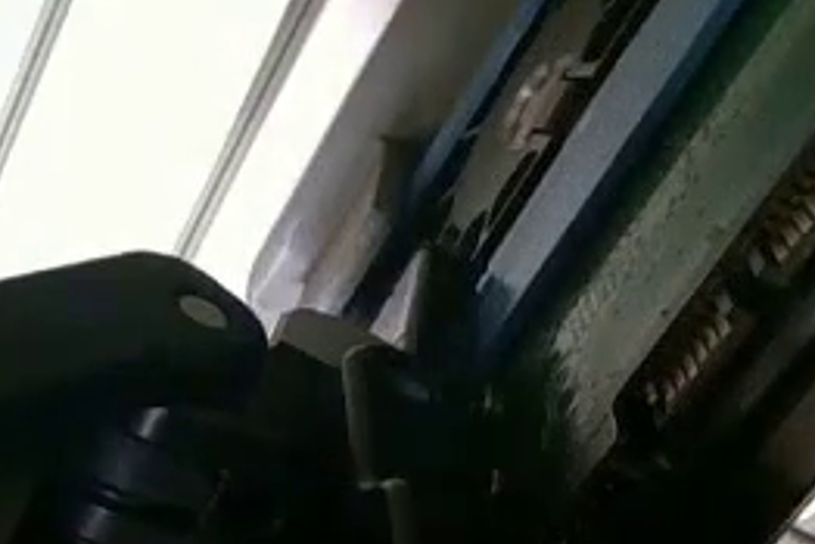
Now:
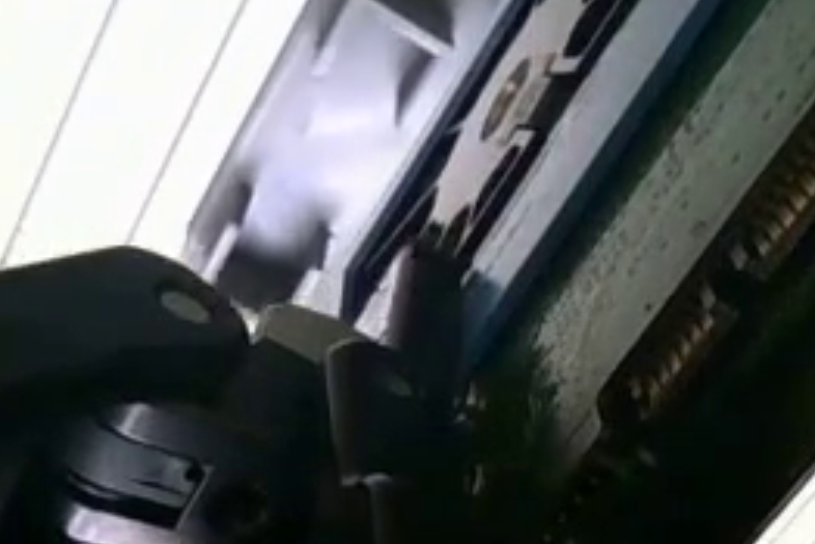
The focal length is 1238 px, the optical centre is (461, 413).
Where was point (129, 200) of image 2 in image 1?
[147, 191]
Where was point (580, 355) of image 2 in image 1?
moved
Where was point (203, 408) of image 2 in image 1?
on the gripper
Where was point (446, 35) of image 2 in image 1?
out of view
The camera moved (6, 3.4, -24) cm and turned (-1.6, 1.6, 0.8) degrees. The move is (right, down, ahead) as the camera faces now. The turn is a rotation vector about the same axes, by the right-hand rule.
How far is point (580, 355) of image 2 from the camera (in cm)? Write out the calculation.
Same point in image 1: it moved, so can't triangulate
Depth by eye ≈ 11.7 cm
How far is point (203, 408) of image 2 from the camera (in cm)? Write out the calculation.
Same point in image 1: it moves with the camera, so can't triangulate
Depth by eye ≈ 10.7 cm
